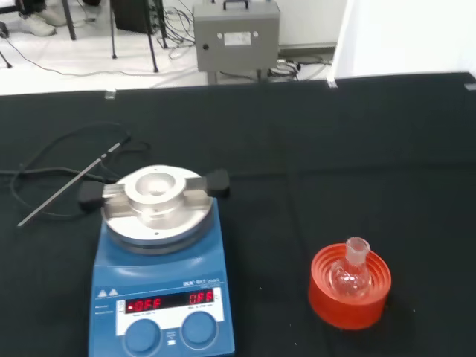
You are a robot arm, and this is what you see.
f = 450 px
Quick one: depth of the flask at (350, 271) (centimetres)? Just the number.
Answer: 54
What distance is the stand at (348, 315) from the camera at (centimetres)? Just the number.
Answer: 53
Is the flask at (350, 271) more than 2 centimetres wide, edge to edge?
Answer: yes
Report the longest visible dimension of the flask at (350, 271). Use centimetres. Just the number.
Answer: 7
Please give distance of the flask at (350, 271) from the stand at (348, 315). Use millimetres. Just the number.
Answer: 50
